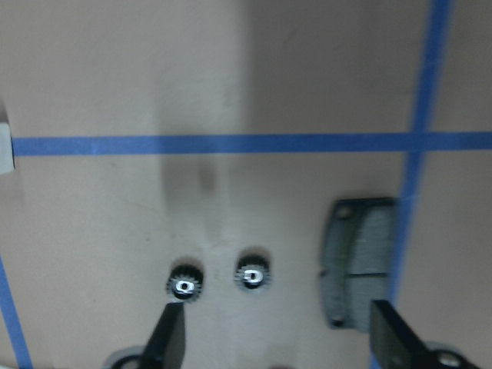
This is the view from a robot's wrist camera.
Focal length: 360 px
Along the tool's pointing axis, how far past the tip is the small black toothed gear located at (x=185, y=282)? Roughly is fine.
=> The small black toothed gear located at (x=185, y=282): 57 millimetres.
In this picture, the small black toothed gear located at (x=185, y=282) is left of the gripper or right?
=> Left, no doubt.
